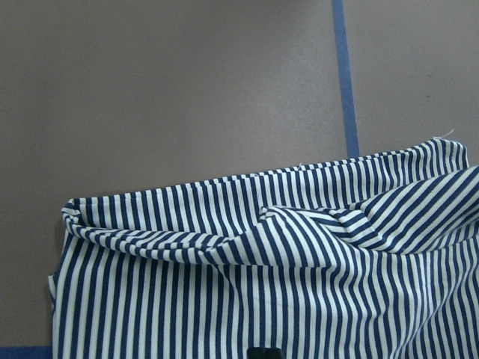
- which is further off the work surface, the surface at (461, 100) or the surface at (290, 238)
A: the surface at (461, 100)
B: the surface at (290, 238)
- B
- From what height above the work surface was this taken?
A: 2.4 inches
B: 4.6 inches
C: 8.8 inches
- C
